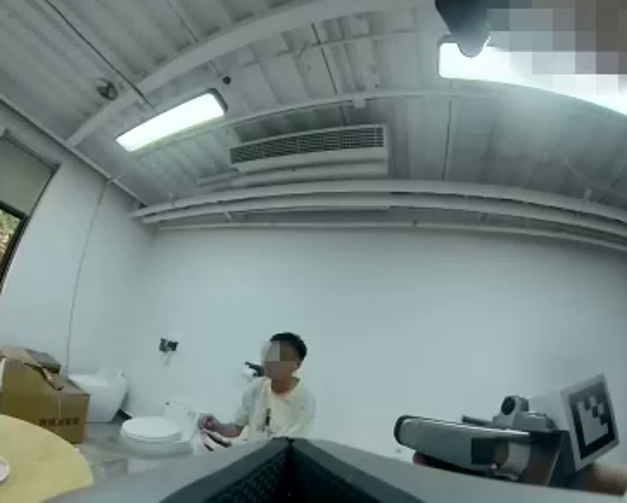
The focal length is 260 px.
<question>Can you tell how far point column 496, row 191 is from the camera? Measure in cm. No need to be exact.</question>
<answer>It's about 169cm away.</answer>
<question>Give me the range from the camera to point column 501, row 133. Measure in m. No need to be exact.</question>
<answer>1.63m from the camera.</answer>
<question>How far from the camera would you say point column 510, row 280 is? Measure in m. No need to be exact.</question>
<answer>Point column 510, row 280 sits about 1.88m away.</answer>
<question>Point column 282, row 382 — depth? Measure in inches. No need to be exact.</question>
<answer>Somewhere near 48in.</answer>
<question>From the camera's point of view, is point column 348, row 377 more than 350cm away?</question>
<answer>no</answer>
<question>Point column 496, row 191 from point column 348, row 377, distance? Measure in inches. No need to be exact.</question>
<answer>Estimated: 69in.</answer>
